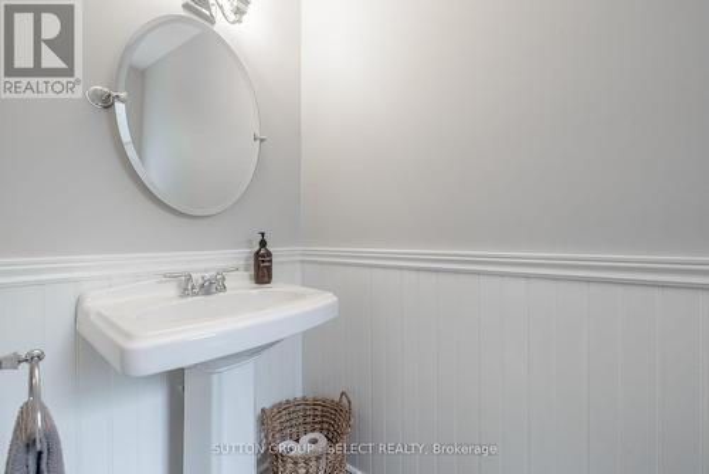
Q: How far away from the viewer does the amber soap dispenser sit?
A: 128.7 centimetres
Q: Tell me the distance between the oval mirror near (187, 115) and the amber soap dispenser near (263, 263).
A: 49.9 centimetres
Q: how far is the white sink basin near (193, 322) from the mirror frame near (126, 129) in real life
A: 56.6 centimetres
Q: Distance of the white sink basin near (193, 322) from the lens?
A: 85.0 centimetres
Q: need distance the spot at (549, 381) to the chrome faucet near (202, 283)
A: 96.0 centimetres
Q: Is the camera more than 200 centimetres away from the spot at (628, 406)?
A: no
